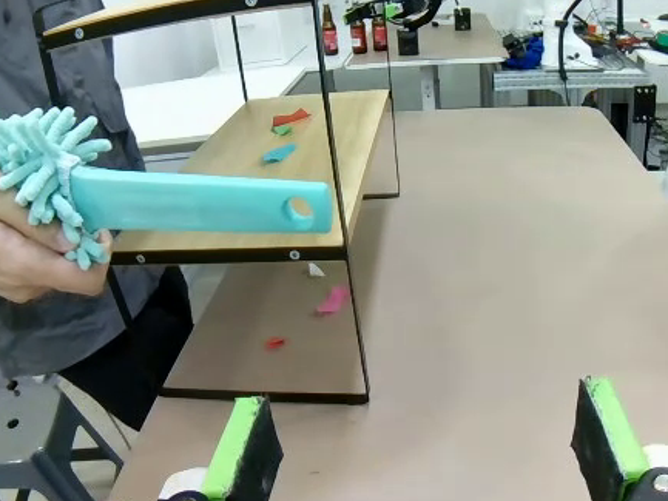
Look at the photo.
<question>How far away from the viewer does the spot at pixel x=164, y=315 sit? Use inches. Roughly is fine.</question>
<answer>About 32 inches</answer>
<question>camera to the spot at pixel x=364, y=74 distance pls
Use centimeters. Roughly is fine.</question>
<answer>About 254 centimeters</answer>
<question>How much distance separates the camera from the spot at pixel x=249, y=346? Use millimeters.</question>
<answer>About 567 millimeters</answer>
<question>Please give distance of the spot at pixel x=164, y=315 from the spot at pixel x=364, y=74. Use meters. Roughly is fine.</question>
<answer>About 2.00 meters</answer>
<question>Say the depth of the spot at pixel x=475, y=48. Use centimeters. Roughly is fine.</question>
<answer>About 212 centimeters</answer>
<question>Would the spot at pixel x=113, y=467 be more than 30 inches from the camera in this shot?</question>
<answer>Yes</answer>
